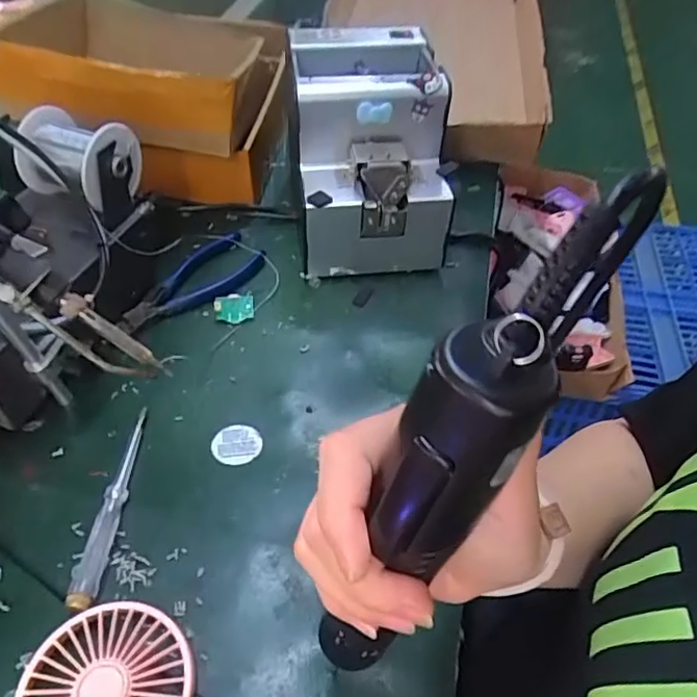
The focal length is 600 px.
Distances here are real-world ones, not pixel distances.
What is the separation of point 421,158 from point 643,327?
627mm

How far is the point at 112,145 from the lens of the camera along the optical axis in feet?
1.416

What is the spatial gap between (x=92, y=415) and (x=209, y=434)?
9.0 centimetres

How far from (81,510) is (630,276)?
3.300ft

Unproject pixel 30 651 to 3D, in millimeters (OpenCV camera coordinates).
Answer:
(-174, 166, 328)

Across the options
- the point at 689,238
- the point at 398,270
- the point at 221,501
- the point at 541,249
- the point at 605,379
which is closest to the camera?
the point at 221,501

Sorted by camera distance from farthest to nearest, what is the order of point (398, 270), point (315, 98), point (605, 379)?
point (605, 379), point (398, 270), point (315, 98)

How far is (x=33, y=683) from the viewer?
31.1 centimetres

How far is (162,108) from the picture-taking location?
1.677 ft

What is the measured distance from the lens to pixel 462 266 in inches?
22.10

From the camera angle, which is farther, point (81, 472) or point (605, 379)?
point (605, 379)

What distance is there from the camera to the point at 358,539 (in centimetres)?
20.0

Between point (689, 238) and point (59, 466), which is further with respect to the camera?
point (689, 238)

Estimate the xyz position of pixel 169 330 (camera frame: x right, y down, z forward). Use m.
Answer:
(-0.144, -0.015, 0.482)

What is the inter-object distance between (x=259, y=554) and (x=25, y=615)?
0.135 meters

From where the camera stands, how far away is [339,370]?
469 mm

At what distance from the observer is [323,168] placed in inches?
20.15

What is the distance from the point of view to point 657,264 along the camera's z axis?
1.094m

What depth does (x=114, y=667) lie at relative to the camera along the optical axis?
31.3 centimetres

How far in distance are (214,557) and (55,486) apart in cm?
12.0

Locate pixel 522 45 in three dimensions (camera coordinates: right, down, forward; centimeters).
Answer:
(31.9, -55.6, 109.8)

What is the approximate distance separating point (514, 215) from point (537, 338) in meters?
0.965

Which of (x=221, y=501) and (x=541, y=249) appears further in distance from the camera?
(x=541, y=249)
